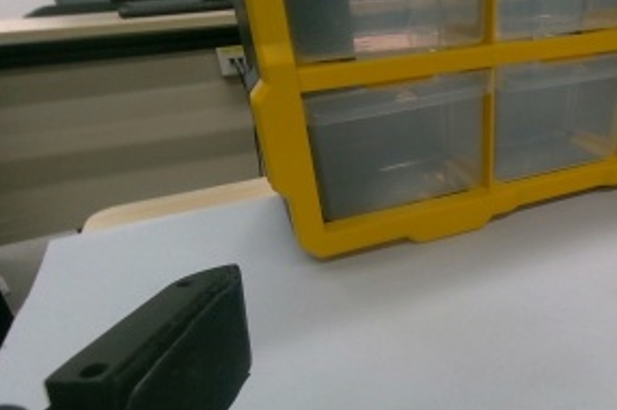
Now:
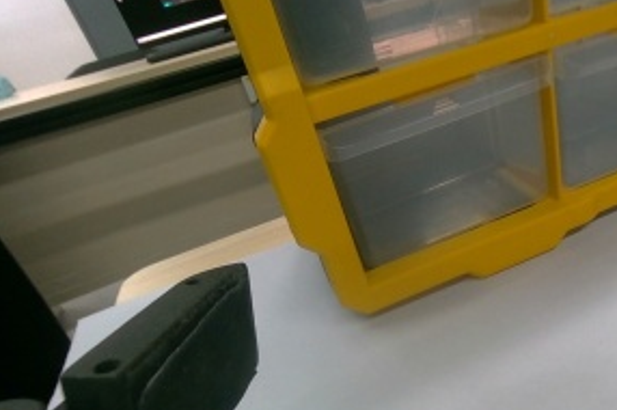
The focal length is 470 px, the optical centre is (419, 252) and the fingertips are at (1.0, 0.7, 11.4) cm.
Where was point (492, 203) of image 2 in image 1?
[435, 185]
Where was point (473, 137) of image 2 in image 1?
[427, 128]
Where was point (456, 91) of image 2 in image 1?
[416, 86]
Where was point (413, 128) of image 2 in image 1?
[379, 109]
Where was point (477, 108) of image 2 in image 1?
[432, 102]
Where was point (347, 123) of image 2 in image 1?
[327, 97]
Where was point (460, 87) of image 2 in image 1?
[420, 84]
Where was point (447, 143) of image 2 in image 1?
[405, 128]
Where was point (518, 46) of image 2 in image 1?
[470, 59]
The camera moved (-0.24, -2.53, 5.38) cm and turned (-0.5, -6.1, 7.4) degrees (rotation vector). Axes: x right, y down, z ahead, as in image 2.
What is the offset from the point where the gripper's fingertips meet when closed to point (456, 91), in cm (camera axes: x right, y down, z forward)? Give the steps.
In image 1: (416, 86)
Lens distortion: small
Corrected for the turn = (416, 86) rotated by (0.5, 6.1, -7.4) degrees = (444, 79)
Shift in x = 444 - 456 = -12 px
Pixels from centre = 444 - 419 = 25 px
Depth = (focal length * move right - pixels from centre * move ahead) / shift = (470 * (-0.24) - 25 * 5.38) / (-12) = (-112.8 - 134.5) / (-12) = -247.3 / (-12) = 20.6 cm
Right of the camera = (x - centre x) * depth / focal length = (456 - 419) * 20.6 / 470 = 1.6 cm
Down from the camera = (y - centre y) * depth / focal length = (91 - 252) * 20.6 / 470 = -7.1 cm
Offset = (right, down, depth) - fingertips = (1.6, -7.1, 20.6) - (1.0, 0.7, 11.4) = (0.6, -7.8, 9.2) cm
Between the fingers? no
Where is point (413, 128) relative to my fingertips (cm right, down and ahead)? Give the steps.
In image 1: (379, 109)
Lens distortion: small
Corrected for the turn = (379, 109) rotated by (0.5, 6.1, -7.4) degrees = (411, 108)
Shift in y = 108 - 128 = -20 px
Pixels from centre = 108 - 252 = -144 px
Depth = (focal length * move down - pixels from centre * move ahead) / shift = (470 * (-2.53) - (-144) * 5.38) / (-20) = (-1189.1 - (-774.72)) / (-20) = -414.38 / (-20) = 20.7 cm
Right of the camera = (x - centre x) * depth / focal length = (413 - 419) * 20.7 / 470 = -0.3 cm
Down from the camera = (y - centre y) * depth / focal length = (128 - 252) * 20.7 / 470 = -5.5 cm
Offset = (right, down, depth) - fingertips = (-0.3, -5.5, 20.7) - (1.0, 0.7, 11.4) = (-1.3, -6.2, 9.3) cm
Between the fingers? no
